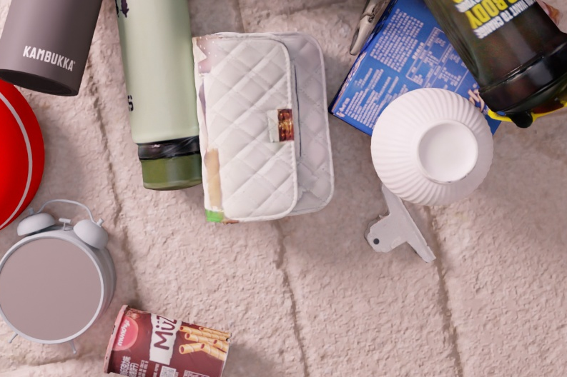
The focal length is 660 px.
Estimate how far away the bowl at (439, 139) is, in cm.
62.4
